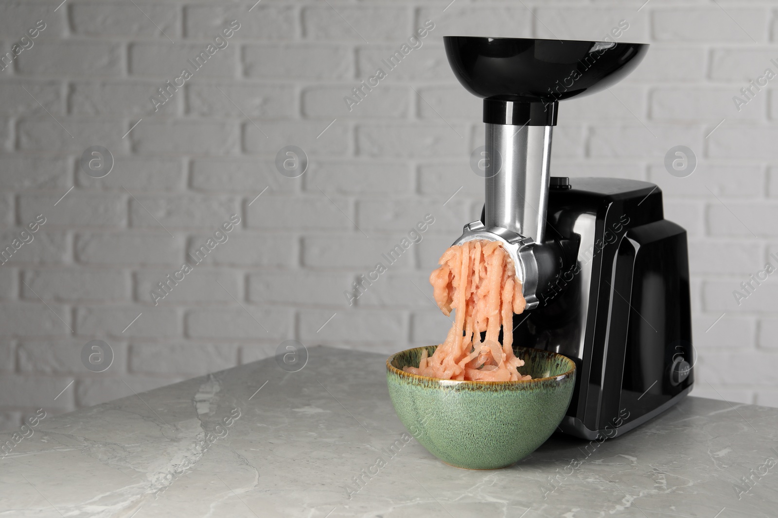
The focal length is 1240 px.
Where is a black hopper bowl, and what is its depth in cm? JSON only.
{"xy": [539, 67], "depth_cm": 102.6}
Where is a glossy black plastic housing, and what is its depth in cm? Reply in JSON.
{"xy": [614, 301], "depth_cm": 109.5}
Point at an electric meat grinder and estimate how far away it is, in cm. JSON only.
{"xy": [580, 234], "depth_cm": 109.6}
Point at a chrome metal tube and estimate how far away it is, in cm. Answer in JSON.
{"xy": [518, 178], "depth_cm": 107.6}
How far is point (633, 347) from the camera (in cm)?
112.4
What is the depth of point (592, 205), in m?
1.096
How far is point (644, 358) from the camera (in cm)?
113.7
